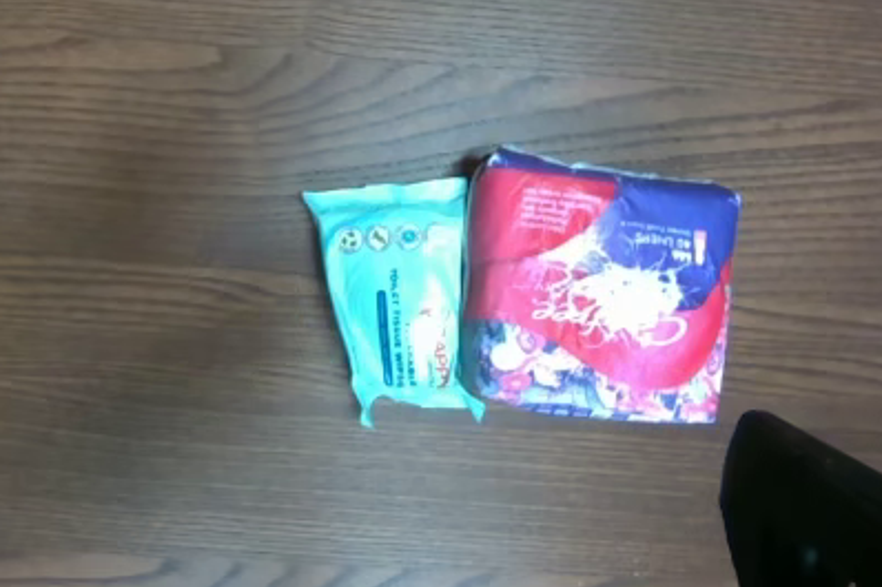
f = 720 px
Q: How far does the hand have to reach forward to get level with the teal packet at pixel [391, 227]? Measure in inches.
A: Approximately 10.3 in
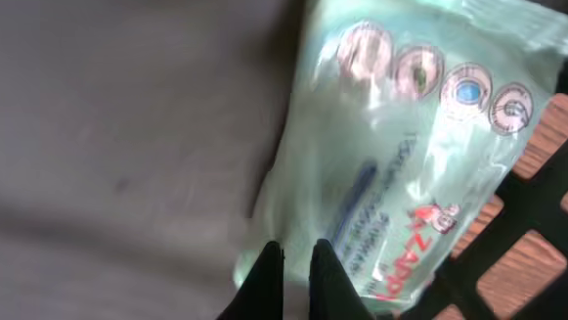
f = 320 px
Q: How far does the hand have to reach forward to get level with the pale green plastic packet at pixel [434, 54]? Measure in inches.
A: Approximately 2.6 in
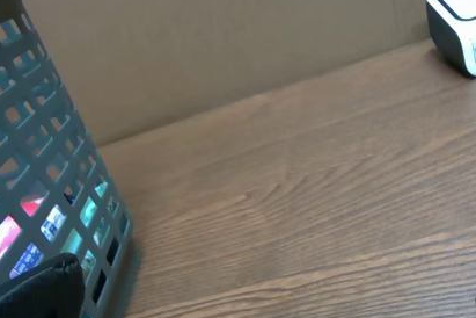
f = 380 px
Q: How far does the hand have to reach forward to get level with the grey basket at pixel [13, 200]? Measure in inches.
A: Approximately 4.8 in
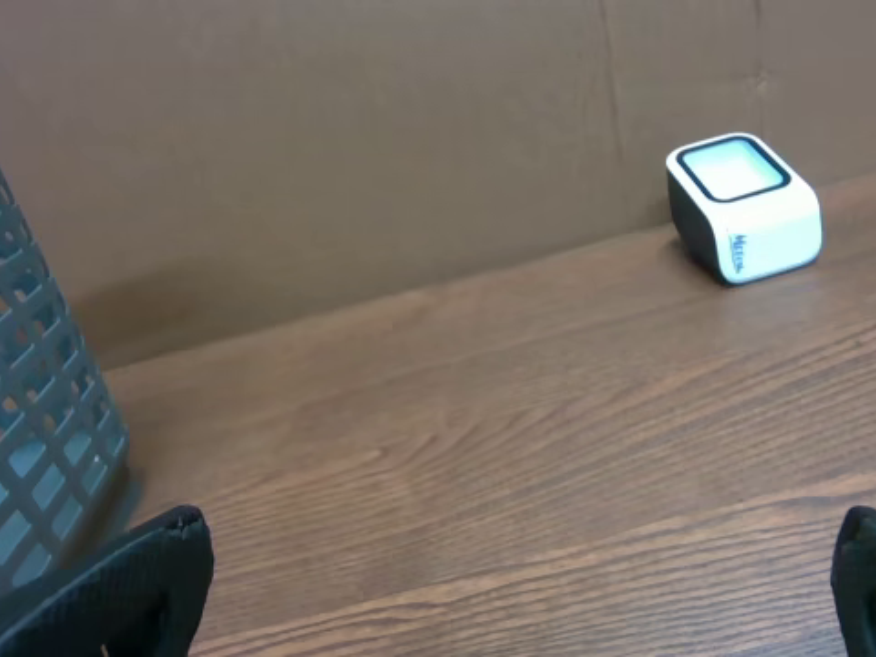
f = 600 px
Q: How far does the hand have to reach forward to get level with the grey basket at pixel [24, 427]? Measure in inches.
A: Approximately 7.3 in
